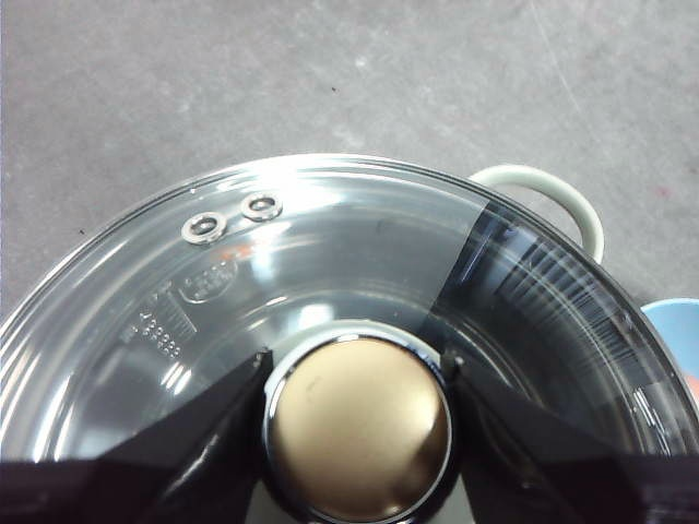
1. For this photo, is pixel <668, 331> or pixel <625, 165> closer to the camera?
Closer: pixel <668, 331>
2. How much distance separates the camera from pixel <271, 483>?
I'd say 3.9 inches.
3. Can you measure pixel <271, 483> to pixel <522, 433>?
Around 2.0 inches.
4. Could you estimate how far pixel <50, 139> is from the camera?
Pixel <50, 139> sits about 15.2 inches away.
5. What is the depth value of pixel <522, 433>?
The camera is 3.4 inches from pixel <522, 433>.
